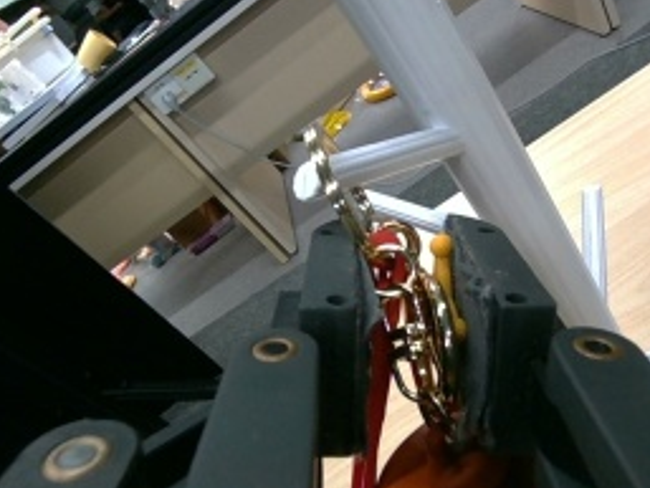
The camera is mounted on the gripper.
<question>Could you figure out which of the spot at (x=6, y=44) and the keychain seen at (x=410, y=299) is farther away?</question>
<answer>spot at (x=6, y=44)</answer>
<question>If I'm looking through this camera, how far away is the spot at (x=178, y=375) (millimetres)? Number only.</question>
<answer>1369</answer>
<question>Depth comparison between the spot at (x=130, y=223) and the spot at (x=489, y=428): which is farther?</question>
<answer>spot at (x=130, y=223)</answer>
<question>distance from camera to the spot at (x=648, y=347) (millimetres)? Number only.</question>
<answer>258</answer>
<question>How far from the camera would you say the spot at (x=347, y=256) is (millimetres)? Number only.</question>
<answer>93</answer>
<question>Please give distance of the spot at (x=130, y=223) from the keychain seen at (x=410, y=299). Answer in millimetres. Number only.</question>
<answer>1666</answer>
